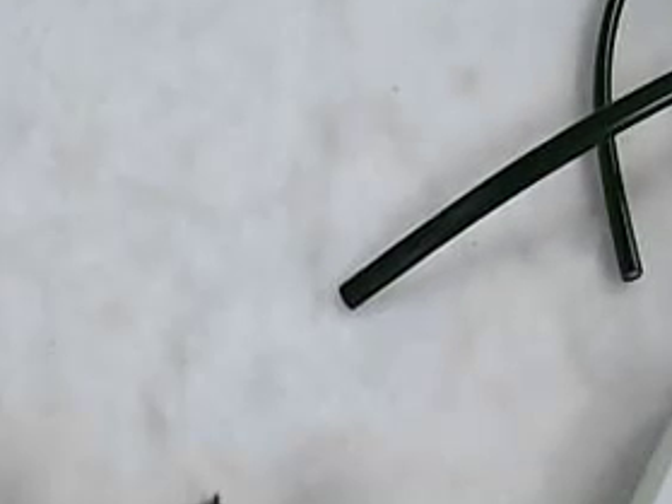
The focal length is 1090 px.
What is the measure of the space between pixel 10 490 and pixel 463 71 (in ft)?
0.329

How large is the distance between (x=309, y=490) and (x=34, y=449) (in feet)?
0.142

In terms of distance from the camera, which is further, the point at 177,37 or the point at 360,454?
the point at 177,37

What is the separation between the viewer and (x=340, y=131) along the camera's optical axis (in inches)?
7.27

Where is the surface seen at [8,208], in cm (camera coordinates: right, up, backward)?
(-5.5, 0.7, -18.1)

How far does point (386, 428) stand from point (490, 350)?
0.020 metres

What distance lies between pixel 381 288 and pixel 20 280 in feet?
0.193

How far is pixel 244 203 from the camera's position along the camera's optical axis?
18.1 centimetres

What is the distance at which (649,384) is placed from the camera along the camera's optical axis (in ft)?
0.553

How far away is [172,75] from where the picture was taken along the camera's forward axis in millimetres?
189

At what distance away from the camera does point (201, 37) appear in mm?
192

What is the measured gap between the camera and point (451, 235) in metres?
0.168

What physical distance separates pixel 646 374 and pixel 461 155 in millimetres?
45

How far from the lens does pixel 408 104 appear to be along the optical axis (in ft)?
0.610

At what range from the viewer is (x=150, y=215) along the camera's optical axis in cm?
18.0

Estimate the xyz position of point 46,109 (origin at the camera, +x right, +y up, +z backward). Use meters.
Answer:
(-0.050, 0.024, -0.188)

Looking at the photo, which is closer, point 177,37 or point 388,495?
point 388,495

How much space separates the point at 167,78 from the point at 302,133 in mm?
26

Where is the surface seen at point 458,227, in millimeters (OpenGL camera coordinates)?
(18, 4, -167)

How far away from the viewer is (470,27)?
0.624 ft
